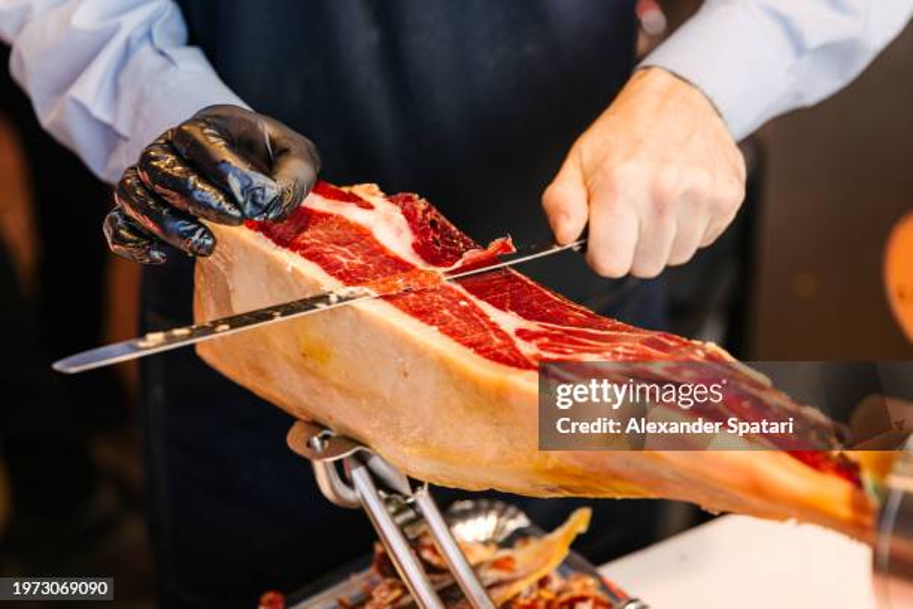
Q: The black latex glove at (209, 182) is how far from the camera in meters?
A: 0.914 m
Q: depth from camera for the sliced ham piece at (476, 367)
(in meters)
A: 0.872 m
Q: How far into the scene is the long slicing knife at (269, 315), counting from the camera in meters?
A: 0.881 m
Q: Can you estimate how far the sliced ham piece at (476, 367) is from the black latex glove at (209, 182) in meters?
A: 0.184 m
